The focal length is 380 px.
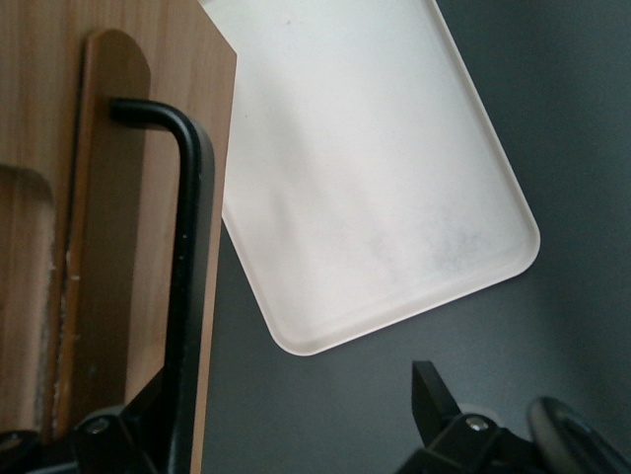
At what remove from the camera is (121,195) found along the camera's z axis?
0.137 meters

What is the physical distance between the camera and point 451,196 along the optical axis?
1.166ft

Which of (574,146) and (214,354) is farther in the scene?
(214,354)

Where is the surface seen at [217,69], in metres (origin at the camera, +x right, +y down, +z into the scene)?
(-0.059, -0.096, 0.216)

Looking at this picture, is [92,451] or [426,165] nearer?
[92,451]

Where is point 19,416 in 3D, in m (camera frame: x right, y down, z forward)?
(-0.085, 0.050, 0.106)

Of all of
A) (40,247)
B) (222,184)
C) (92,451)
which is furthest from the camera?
(222,184)

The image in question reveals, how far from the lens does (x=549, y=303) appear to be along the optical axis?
345 millimetres

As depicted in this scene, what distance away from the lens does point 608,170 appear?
13.16 inches

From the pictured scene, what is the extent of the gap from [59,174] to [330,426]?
35.0cm

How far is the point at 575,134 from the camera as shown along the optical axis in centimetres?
33.8

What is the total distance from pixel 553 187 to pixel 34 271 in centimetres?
37.9

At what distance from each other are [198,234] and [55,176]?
45 mm

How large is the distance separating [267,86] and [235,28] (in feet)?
0.228

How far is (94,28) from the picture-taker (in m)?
0.122

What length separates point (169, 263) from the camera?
0.175 m

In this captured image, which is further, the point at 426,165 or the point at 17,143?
the point at 426,165

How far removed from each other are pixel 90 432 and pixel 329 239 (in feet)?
0.949

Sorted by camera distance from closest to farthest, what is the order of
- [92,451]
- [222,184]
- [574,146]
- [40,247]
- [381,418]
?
[92,451]
[40,247]
[222,184]
[574,146]
[381,418]

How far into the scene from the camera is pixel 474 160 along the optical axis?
13.83 inches

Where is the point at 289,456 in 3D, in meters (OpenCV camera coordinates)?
(-0.032, 0.225, 0.387)

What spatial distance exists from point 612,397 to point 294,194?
347mm

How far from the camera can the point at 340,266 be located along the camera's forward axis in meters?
0.372
